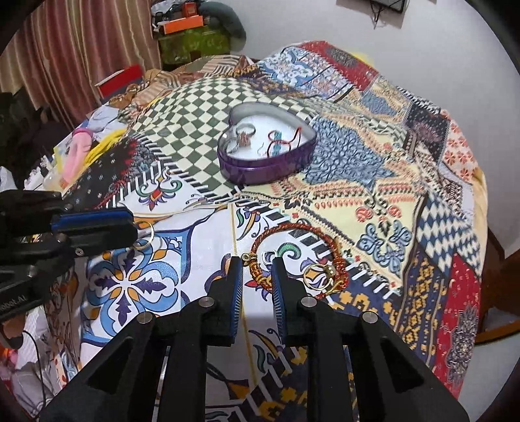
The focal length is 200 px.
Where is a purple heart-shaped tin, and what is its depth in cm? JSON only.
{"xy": [260, 169], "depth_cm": 17.6}
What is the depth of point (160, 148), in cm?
20.4
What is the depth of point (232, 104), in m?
0.249
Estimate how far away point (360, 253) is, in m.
0.132
